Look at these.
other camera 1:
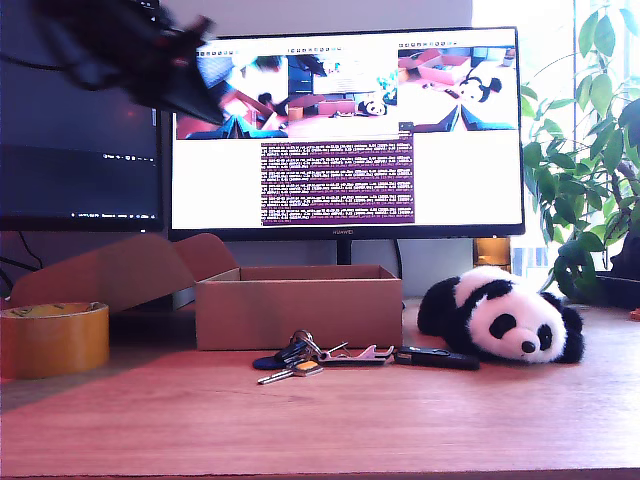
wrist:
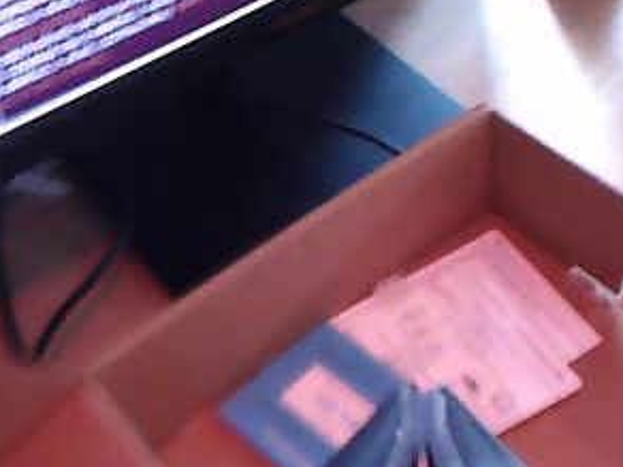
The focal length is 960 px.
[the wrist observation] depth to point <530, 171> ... 408mm
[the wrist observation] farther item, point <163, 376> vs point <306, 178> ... point <306, 178>
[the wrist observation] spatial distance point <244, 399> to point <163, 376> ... 45mm
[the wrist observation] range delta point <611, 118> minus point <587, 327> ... 88mm
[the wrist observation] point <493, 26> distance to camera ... 553mm
